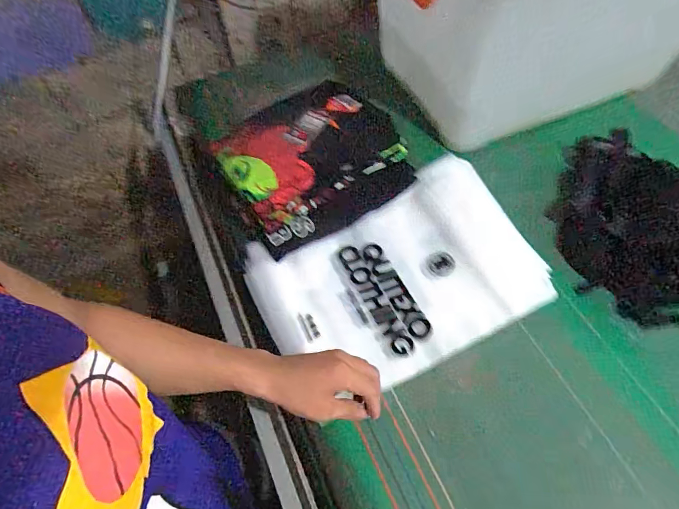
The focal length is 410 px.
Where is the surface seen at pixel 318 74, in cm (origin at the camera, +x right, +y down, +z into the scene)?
(-5.0, -42.3, 95.9)

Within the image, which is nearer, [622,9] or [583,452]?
[583,452]

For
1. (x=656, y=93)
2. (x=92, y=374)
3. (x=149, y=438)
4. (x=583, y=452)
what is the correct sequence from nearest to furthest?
(x=92, y=374) < (x=149, y=438) < (x=583, y=452) < (x=656, y=93)

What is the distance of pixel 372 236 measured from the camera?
2.150 feet

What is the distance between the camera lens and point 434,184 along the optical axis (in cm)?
67.8

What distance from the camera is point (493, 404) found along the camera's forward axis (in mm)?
564

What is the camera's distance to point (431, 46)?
0.78m

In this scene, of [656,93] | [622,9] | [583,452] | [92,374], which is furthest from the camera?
[656,93]

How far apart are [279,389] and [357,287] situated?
0.23 meters

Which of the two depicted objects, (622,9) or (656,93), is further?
(656,93)

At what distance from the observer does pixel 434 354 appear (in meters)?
0.55

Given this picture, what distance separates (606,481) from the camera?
0.51 meters

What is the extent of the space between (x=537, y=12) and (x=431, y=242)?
16.15 inches

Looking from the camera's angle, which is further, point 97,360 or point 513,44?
point 513,44

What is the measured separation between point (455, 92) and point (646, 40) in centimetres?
34.3

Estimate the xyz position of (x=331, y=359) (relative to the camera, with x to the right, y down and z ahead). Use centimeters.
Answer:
(-0.8, 11.4, 44.3)

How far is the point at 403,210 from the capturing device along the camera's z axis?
0.67 meters

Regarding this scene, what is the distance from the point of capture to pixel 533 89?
854mm

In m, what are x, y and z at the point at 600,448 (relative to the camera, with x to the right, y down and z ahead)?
(0.337, 0.250, 0.520)

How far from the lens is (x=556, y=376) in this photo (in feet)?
1.82

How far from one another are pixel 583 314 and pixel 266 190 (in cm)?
51.8

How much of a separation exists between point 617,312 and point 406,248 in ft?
1.07

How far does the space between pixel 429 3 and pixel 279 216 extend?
0.43 meters
